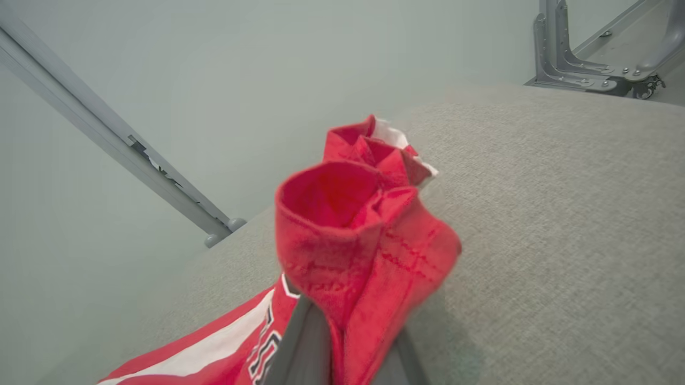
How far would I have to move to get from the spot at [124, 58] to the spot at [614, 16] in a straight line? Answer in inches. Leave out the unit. 45.4
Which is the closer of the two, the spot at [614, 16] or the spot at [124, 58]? spot at [124, 58]
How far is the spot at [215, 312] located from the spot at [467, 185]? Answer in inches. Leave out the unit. 9.1
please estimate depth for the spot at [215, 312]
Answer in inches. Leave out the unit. 8.9
